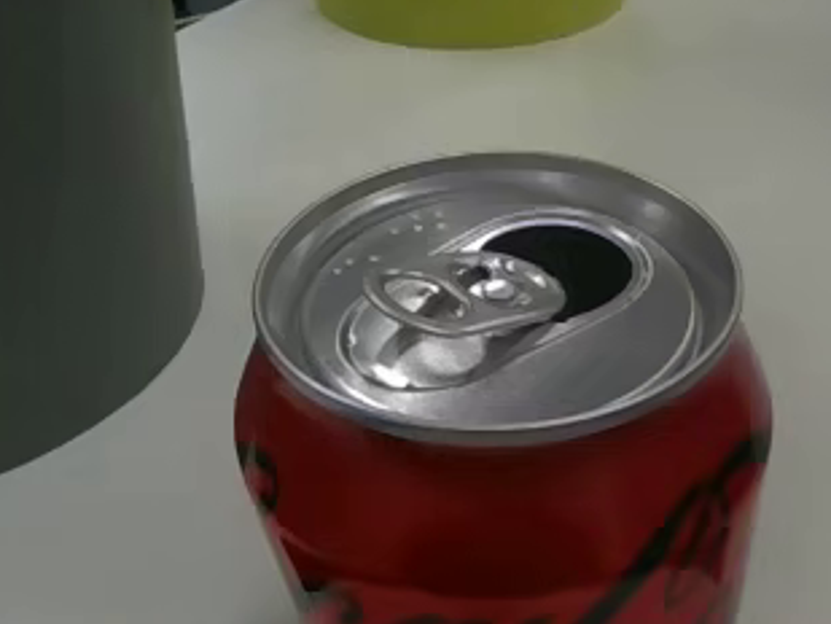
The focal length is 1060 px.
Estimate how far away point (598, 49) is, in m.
0.484
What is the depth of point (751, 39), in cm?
49.5
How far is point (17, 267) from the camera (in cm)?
25.0
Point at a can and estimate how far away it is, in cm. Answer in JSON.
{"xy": [509, 558], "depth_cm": 10.6}
